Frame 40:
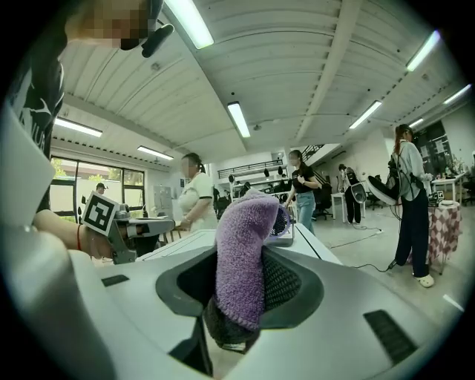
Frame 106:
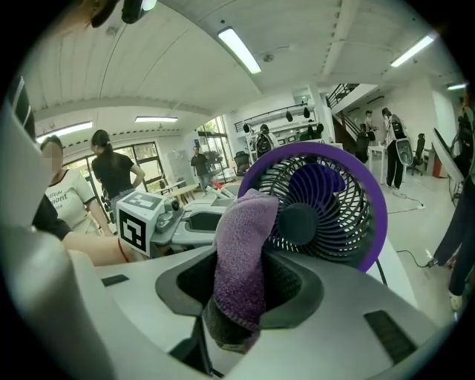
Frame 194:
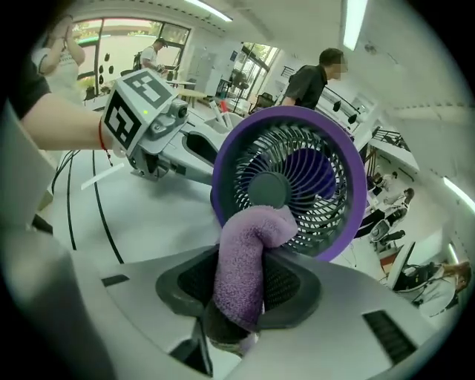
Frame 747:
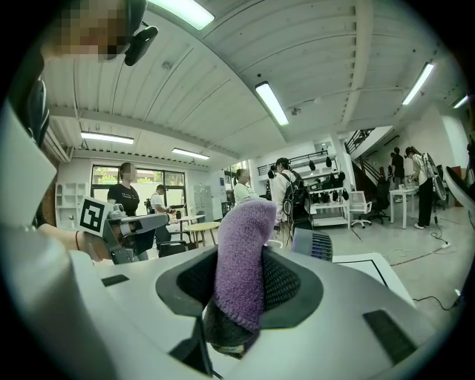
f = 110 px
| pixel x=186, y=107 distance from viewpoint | 1.74m |
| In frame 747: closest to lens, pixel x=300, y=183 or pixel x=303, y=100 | Pixel x=300, y=183 |
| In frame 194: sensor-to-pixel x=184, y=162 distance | 0.14m |
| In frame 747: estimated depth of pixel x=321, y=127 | 2.70m |
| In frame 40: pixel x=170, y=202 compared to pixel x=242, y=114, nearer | Pixel x=242, y=114 |
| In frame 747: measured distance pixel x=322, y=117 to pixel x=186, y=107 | 3.28m |
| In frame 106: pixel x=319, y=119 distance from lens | 2.19m |
